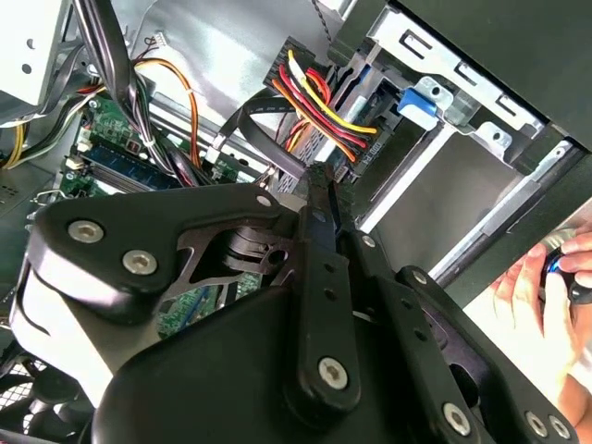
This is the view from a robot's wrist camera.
farther one between the spot at 127,305 and the spot at 456,309:
The spot at 456,309.
shallower of the spot at 285,21 and the spot at 553,220:
The spot at 553,220.
range the spot at 553,220 to the spot at 127,305:
17.5 cm.
camera range to the spot at 499,81:
13.6 cm.
